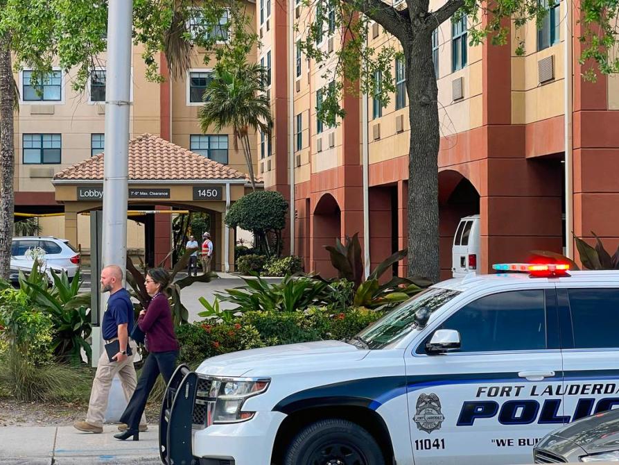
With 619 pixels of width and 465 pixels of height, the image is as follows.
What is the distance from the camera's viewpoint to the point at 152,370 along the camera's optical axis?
9.03m

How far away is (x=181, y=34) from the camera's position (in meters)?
15.1

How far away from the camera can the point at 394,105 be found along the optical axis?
86.3ft

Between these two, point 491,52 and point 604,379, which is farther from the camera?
point 491,52

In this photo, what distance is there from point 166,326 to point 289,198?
3130cm

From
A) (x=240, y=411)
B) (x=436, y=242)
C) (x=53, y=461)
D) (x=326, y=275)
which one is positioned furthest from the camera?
(x=326, y=275)

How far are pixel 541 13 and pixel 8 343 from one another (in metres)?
8.99

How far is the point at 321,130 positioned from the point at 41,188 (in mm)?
20129

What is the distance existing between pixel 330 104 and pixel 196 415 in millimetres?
9944

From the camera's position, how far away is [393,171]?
2630cm

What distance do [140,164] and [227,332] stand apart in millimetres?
25791

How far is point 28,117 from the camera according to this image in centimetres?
4663

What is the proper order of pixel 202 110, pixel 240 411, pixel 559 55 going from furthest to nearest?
pixel 202 110 → pixel 559 55 → pixel 240 411

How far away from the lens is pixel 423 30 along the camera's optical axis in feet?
42.6

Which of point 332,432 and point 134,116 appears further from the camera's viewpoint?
point 134,116

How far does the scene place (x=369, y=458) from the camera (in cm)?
641

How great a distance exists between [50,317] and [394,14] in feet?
21.3

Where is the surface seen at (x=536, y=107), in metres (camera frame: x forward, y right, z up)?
(19.41, 4.85, 2.67)

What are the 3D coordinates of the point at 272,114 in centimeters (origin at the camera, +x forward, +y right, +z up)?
(4179, -168, 539)

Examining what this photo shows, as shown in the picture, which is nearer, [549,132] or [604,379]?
[604,379]

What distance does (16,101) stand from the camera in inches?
1132

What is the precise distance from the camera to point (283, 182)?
40633mm

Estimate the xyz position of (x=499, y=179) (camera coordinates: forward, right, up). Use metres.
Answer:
(19.93, 4.16, 1.16)
